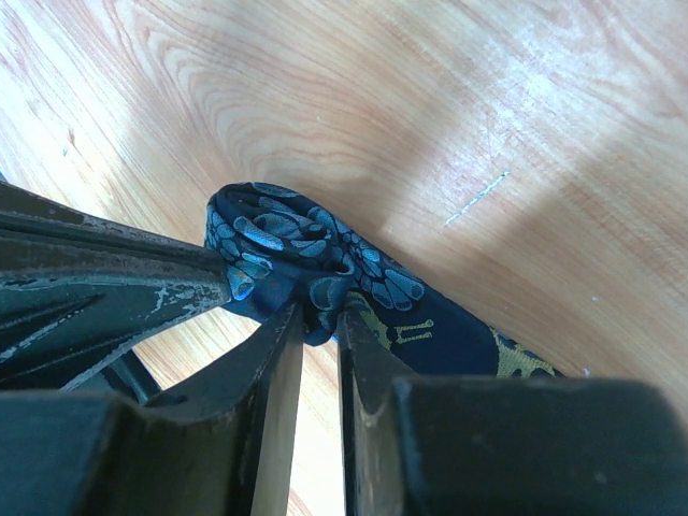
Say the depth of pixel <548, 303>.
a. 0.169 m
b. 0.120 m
b.
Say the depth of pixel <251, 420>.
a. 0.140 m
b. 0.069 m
b.
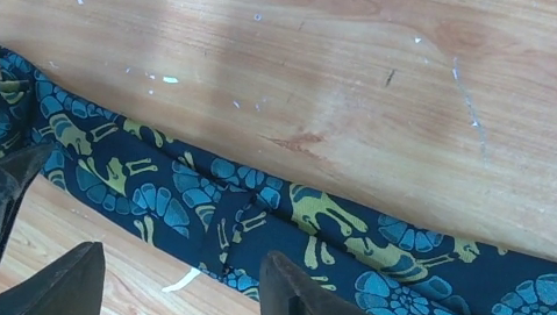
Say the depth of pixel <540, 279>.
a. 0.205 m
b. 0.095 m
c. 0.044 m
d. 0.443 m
a.
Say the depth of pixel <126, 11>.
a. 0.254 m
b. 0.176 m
a.
